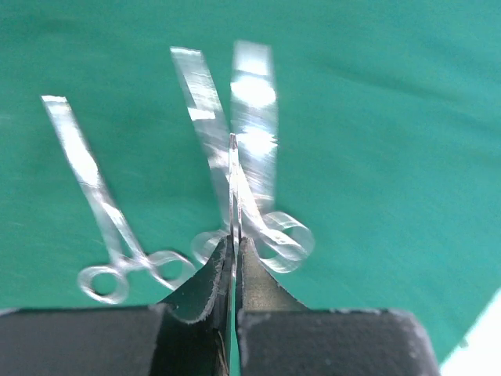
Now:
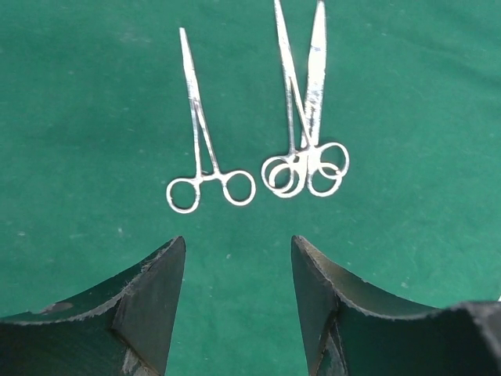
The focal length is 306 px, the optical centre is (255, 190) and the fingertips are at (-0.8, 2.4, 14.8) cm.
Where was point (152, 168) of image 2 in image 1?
[58, 261]
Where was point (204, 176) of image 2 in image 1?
[125, 262]
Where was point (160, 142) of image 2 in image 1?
[60, 233]
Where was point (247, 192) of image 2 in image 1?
[183, 271]
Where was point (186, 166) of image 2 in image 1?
[100, 253]
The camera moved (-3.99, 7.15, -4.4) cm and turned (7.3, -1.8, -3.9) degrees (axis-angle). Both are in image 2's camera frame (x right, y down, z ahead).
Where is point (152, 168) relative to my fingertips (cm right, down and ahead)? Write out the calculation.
Same point in image 1: (58, 261)
Lens distortion: small
Corrected for the turn = (58, 261) rotated by (-7.3, 1.8, 3.9) degrees = (59, 288)
Disparity in y = 288 − 168 = 120 px
Pixels from centre = 288 − 190 = 98 px
Depth = (focal length × move down − pixels from centre × move ahead) / disparity = (306 × 7.15 − 98 × (-4.4)) / 120 = (2187.9 − (-431.2)) / 120 = 2619.1 / 120 = 21.8 cm
Right of the camera = (x − centre x) × depth / focal length = (152 − 255) × 21.8 / 306 = -7.3 cm
Down from the camera = (y − centre y) × depth / focal length = (168 − 190) × 21.8 / 306 = -1.6 cm
From the fingertips = (right, down, depth) − fingertips = (-7.3, -1.6, 21.8) − (-0.8, 2.4, 14.8) = (-6.5, -4.0, 7.0) cm
Between the fingers? no
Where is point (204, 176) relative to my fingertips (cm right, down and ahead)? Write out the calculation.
Same point in image 1: (125, 262)
Lens distortion: small
Corrected for the turn = (125, 262) rotated by (-7.3, 1.8, 3.9) degrees = (126, 294)
Disparity in y = 294 − 176 = 118 px
Pixels from centre = 294 − 190 = 104 px
Depth = (focal length × move down − pixels from centre × move ahead) / disparity = (306 × 7.15 − 104 × (-4.4)) / 118 = (2187.9 − (-457.6)) / 118 = 2645.5 / 118 = 22.4 cm
Right of the camera = (x − centre x) × depth / focal length = (204 − 255) × 22.4 / 306 = -3.7 cm
Down from the camera = (y − centre y) × depth / focal length = (176 − 190) × 22.4 / 306 = -1.0 cm
From the fingertips = (right, down, depth) − fingertips = (-3.7, -1.0, 22.4) − (-0.8, 2.4, 14.8) = (-2.9, -3.4, 7.6) cm
Between the fingers? no
